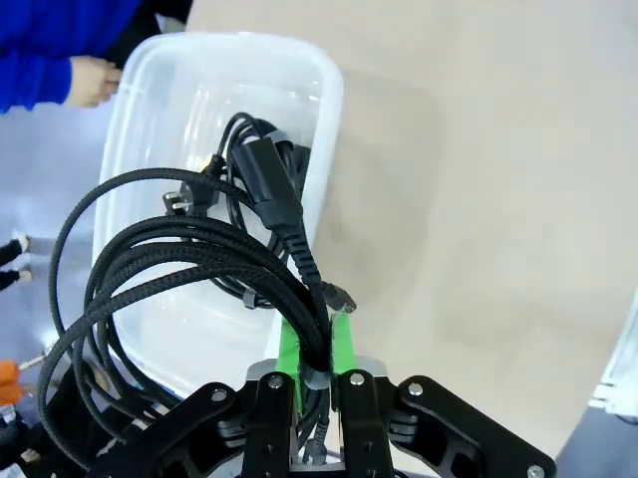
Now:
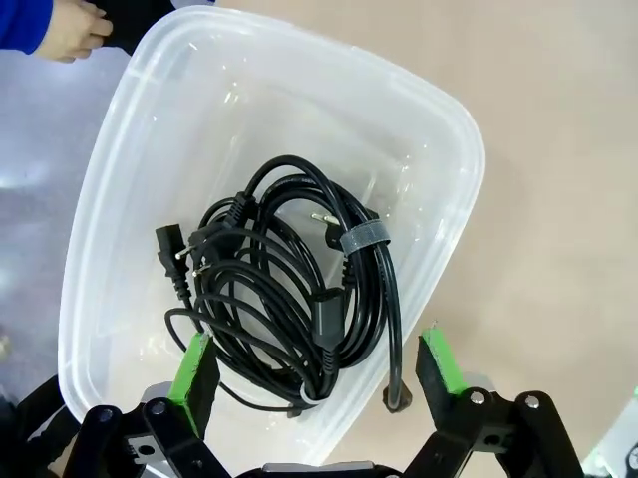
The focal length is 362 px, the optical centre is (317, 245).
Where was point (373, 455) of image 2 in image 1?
hidden
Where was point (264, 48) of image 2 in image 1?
[195, 50]
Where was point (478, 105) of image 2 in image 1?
[379, 49]
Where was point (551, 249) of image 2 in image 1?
[479, 146]
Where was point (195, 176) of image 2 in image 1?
[188, 155]
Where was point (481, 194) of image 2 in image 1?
[399, 115]
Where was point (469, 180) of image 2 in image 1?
[326, 85]
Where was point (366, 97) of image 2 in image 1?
[264, 61]
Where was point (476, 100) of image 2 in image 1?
[377, 46]
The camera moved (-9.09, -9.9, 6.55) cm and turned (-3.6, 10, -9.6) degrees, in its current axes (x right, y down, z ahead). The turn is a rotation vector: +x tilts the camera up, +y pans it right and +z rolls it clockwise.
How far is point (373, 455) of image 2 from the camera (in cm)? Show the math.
In image 1: hidden, so can't triangulate
Estimated depth ≈ 34.0 cm
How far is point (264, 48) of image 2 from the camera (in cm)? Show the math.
In image 1: (195, 50)
Lens distortion: too large to triangulate
Estimated depth ≈ 17.3 cm
